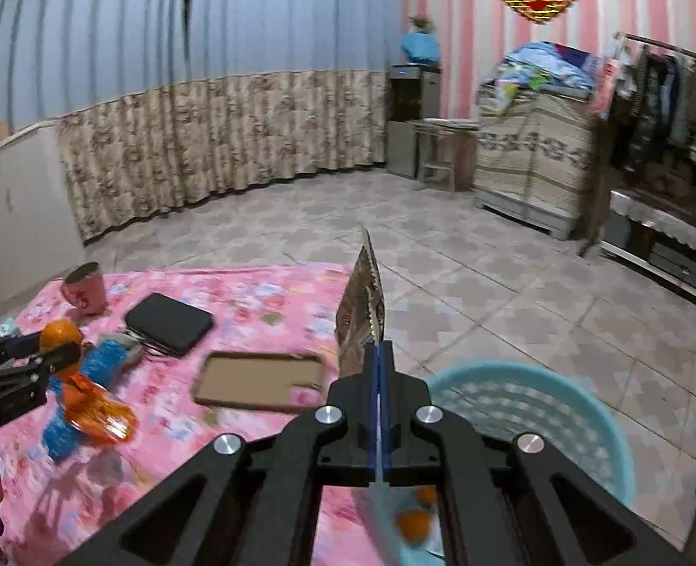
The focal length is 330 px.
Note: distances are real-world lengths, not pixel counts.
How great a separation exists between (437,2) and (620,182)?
2189mm

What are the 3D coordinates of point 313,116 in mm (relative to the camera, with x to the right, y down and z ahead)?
(-312, -1397, 2510)

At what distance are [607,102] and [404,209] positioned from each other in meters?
1.45

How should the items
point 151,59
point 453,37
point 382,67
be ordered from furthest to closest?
point 382,67, point 453,37, point 151,59

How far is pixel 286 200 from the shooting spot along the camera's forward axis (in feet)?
7.56

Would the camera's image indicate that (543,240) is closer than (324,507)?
No

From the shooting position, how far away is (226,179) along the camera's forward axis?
93.59 inches

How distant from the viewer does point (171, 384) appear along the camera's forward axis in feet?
1.10

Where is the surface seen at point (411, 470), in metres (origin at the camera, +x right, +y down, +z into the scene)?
(0.014, 0.044, 0.067)

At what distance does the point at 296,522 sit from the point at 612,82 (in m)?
1.94

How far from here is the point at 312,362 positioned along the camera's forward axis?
0.36 m

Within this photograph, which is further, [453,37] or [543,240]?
[453,37]

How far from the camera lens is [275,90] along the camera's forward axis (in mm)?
2226

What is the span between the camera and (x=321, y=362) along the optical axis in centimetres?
36.2

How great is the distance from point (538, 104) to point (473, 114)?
942 millimetres

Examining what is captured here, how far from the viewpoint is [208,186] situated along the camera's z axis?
2.31 m

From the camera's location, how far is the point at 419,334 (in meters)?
1.09

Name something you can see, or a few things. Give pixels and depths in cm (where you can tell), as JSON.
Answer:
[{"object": "table", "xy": [269, 304], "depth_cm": 45.9}, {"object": "basket", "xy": [560, 405], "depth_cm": 28.2}, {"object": "wrapper", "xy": [362, 310]}]
